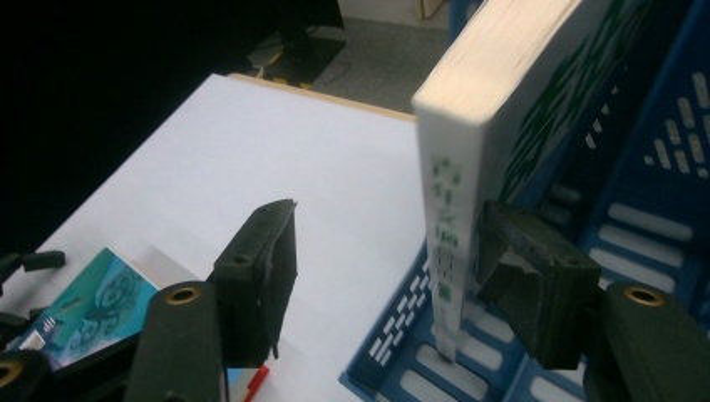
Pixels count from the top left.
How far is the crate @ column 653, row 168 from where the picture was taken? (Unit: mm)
278 millimetres
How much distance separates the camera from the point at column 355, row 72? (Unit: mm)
1585 millimetres
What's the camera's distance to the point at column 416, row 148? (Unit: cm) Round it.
42 centimetres
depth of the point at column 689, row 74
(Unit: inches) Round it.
9 inches
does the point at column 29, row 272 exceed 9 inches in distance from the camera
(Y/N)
Y
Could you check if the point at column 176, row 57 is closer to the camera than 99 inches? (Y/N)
Y
